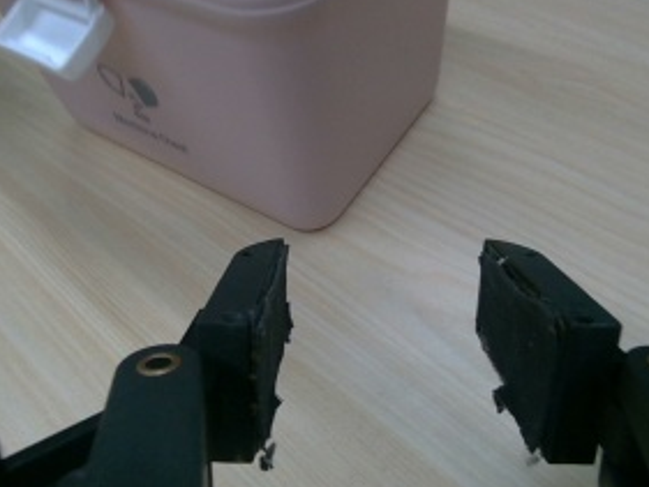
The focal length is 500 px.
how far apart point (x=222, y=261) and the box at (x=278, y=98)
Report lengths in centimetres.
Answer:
9.9 cm
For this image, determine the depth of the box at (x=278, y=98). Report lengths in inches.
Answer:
7.7 in
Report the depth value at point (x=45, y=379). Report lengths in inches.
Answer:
9.1 in
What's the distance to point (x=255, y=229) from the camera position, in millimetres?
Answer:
272 mm
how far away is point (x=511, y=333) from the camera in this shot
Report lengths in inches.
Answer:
3.4 in
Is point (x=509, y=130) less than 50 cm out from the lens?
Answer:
Yep
